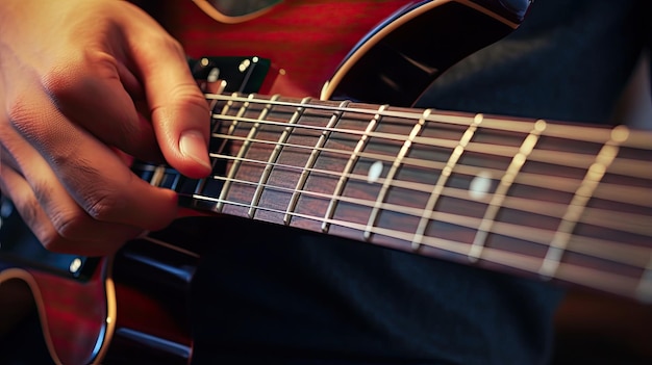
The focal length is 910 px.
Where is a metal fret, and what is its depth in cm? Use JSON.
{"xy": [581, 202], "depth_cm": 27.7}
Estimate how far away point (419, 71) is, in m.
0.399
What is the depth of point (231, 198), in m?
0.375
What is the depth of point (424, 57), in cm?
39.3
